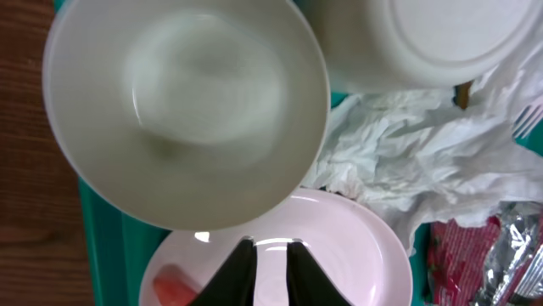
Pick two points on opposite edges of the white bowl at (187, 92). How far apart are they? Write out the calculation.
Physical size: about 12.3 cm
Edge pixels: (47, 114), (327, 114)
Size in the image = 327 - 47 = 280 px
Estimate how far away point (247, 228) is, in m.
0.187
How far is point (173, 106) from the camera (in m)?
0.155
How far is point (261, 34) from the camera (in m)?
0.139
